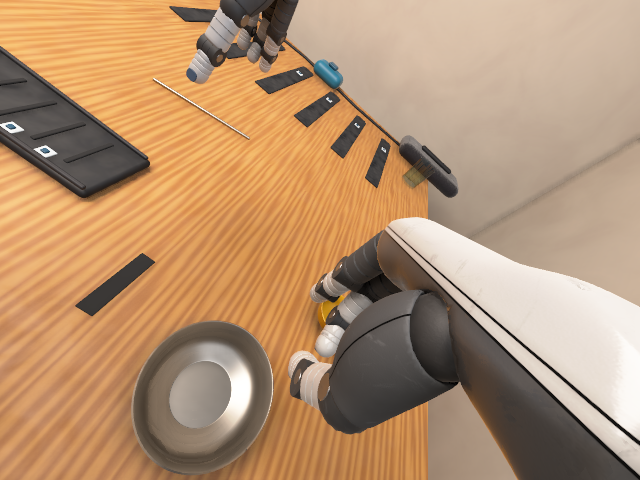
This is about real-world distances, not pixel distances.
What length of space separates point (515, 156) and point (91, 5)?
2019 millimetres

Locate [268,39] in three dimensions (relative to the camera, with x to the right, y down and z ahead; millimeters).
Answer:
(-77, -301, 404)

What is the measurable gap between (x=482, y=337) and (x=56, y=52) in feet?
2.799

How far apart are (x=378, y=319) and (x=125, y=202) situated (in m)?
0.513

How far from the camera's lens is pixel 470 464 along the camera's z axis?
1.094m

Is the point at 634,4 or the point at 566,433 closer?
the point at 566,433

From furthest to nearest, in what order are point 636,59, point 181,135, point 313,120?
point 636,59, point 313,120, point 181,135

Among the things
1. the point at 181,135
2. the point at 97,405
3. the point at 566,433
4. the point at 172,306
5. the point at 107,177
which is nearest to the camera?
the point at 566,433

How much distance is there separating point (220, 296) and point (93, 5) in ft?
2.756

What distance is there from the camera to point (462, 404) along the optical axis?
4.189 ft

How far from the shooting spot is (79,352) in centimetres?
32.9

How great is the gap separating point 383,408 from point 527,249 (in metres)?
1.850

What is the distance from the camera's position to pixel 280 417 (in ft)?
1.369

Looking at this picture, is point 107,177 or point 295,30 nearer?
point 107,177

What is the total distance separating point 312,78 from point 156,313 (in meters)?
1.309

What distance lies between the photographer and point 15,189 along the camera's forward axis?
0.381 metres

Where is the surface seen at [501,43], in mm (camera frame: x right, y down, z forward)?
(922, -998, 1365)

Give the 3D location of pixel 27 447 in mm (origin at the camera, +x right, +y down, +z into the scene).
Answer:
(-294, 209, 270)

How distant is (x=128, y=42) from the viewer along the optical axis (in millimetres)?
689

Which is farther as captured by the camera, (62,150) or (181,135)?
(181,135)

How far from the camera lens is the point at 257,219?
613 mm

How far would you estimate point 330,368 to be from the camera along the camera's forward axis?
0.465 ft

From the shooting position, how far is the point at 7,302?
0.317 meters
